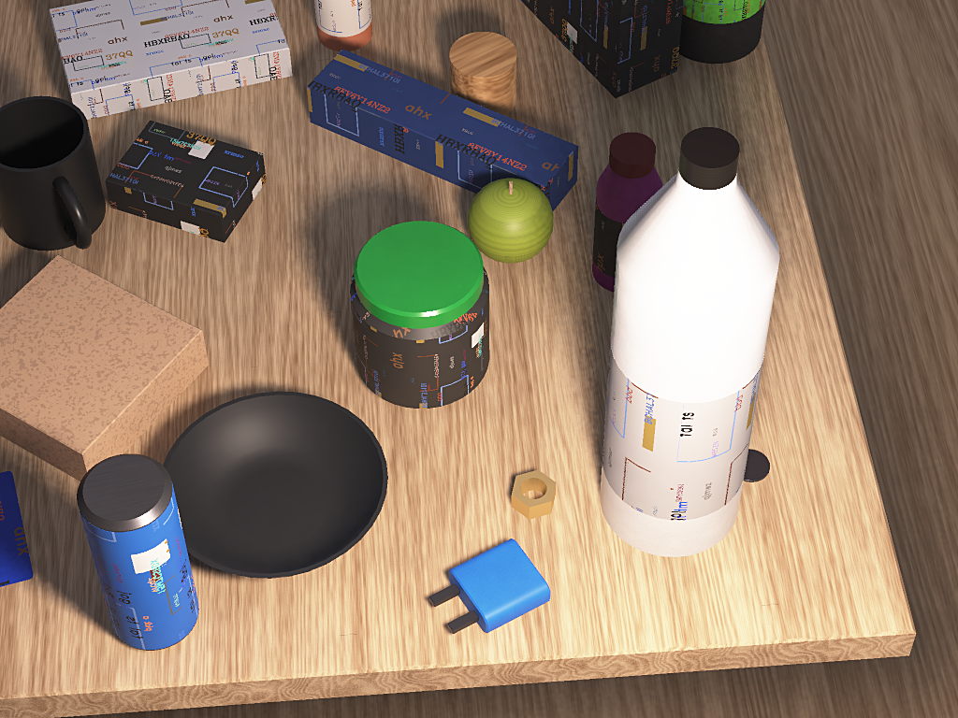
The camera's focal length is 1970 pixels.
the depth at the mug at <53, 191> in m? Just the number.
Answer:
1.35
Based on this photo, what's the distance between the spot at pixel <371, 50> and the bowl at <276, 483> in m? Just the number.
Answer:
0.42
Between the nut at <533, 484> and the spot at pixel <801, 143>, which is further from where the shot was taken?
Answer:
spot at pixel <801, 143>
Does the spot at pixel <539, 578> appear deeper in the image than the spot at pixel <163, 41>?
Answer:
no
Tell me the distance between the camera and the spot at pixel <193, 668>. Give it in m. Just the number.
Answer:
1.17
